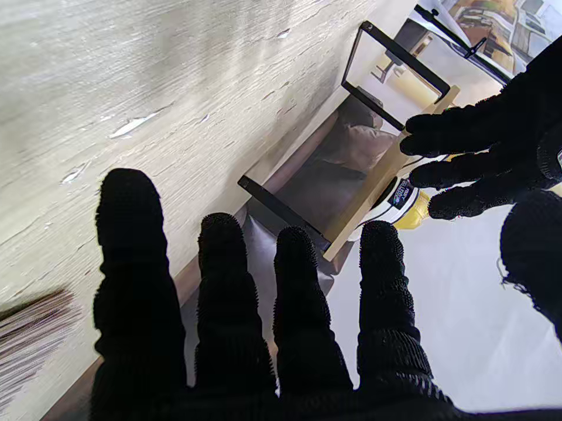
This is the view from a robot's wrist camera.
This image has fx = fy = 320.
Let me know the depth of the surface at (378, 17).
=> 521 mm
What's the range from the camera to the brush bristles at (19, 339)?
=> 174 mm
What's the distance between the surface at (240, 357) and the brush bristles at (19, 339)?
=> 159 mm
